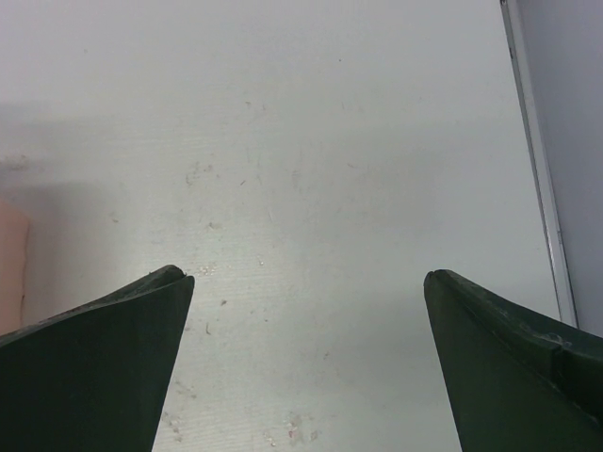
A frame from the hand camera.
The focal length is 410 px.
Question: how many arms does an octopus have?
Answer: An octopus has eight arms.

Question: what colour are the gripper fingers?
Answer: Very dark green, nearly black

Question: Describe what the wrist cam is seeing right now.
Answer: Two dark gripper fingers reach in from the bottom corners over a pale, scuffed flat surface with nothing between them. A metal strip runs down the right side, and part of a pinkish object shows at the left edge.

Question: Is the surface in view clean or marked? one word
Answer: Marked

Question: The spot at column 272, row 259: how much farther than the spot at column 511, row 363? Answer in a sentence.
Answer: The depth of the spot at column 272, row 259 exceeds that of the spot at column 511, row 363 by 11.9 inches.

